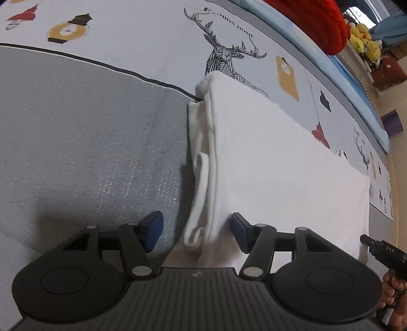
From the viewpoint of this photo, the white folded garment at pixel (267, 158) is 7.8 inches away.
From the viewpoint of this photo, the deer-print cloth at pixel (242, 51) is 11.2 inches away.
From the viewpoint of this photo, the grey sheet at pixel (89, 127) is 5.9 inches away.
